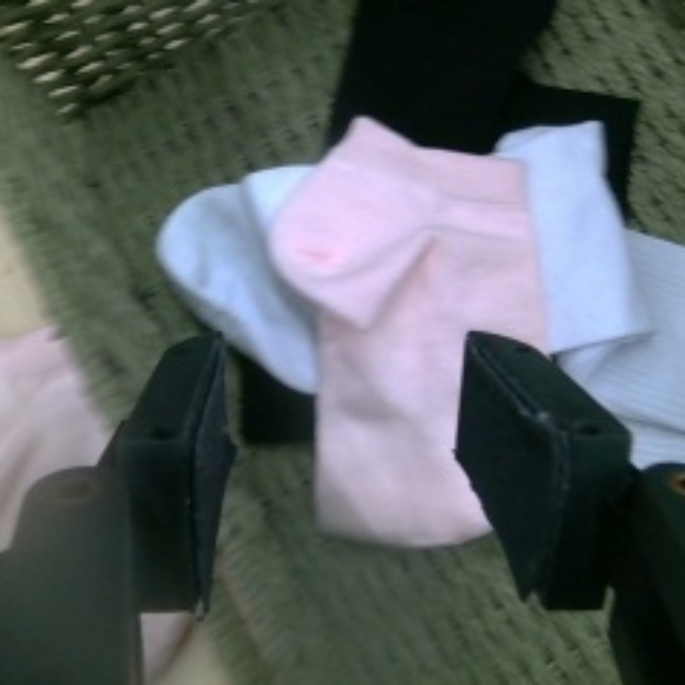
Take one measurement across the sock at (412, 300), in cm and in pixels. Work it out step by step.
Real span: about 14.8 cm
Edge pixels: (382, 126), (455, 543)
Apparent span = sqrt((455 - 382)^2 + (543 - 126)^2) = 423 px
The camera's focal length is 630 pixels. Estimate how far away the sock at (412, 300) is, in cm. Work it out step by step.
Distance = focal length * real span / apparent span = 630 * 14.8 / 423 = 22.0 cm
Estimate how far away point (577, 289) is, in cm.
21.3
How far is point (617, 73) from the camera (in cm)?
25.4
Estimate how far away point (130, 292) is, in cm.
22.9
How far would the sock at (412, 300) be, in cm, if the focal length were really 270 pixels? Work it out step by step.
Distance = focal length * real span / apparent span = 270 * 14.8 / 423 = 9.4 cm
